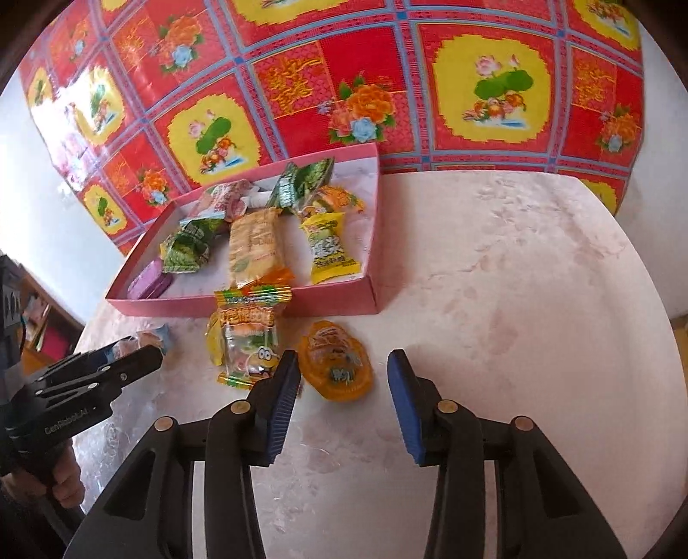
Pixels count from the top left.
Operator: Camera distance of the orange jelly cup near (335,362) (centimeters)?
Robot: 12.1 centimeters
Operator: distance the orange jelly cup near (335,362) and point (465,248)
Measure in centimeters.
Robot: 11.3 centimeters
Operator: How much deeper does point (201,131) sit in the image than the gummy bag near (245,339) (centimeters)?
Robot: 9.4 centimeters
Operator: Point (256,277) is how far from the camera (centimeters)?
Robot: 16.3 centimeters
